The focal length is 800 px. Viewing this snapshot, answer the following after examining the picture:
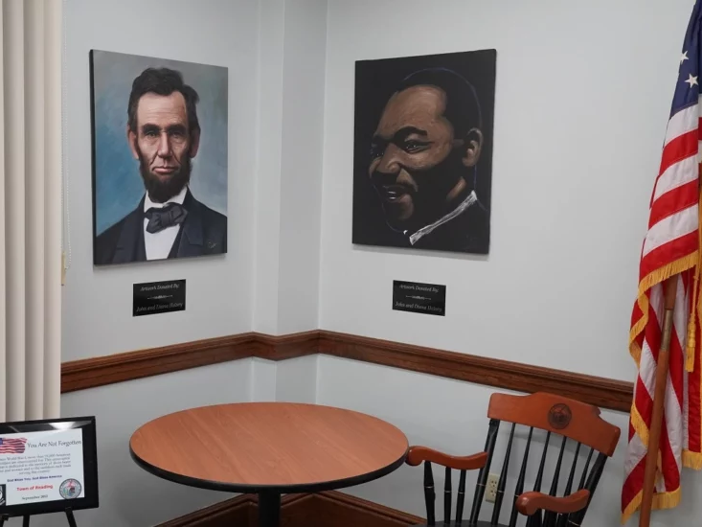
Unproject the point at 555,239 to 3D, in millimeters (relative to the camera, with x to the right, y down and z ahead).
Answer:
(776, -93, 3063)

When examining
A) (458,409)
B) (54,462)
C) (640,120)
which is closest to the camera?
(54,462)

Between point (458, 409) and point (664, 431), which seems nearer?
point (664, 431)

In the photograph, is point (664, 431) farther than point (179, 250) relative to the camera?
No

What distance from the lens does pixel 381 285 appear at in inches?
141

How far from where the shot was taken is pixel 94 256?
118 inches

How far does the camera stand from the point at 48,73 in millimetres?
2514

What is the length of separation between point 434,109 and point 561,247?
78 cm

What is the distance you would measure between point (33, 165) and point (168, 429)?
3.31 feet

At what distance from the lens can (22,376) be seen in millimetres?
2500

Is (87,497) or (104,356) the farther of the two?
(104,356)

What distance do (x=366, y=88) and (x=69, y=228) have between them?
1424 millimetres

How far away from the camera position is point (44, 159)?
8.34 ft

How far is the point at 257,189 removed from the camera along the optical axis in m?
3.62

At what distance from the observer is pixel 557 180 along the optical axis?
3.05 meters

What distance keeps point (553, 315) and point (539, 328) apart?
77 mm

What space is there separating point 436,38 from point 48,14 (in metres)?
1.57

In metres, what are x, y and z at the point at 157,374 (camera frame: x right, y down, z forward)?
(-0.80, 0.46, 3.28)

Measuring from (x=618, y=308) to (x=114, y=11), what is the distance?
7.07 ft

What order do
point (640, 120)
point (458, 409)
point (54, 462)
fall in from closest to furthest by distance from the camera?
1. point (54, 462)
2. point (640, 120)
3. point (458, 409)

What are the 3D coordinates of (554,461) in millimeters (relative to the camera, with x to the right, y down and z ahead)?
(781, 762, 3112)

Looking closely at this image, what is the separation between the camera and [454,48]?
3302 mm

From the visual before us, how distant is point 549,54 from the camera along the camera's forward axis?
305 cm
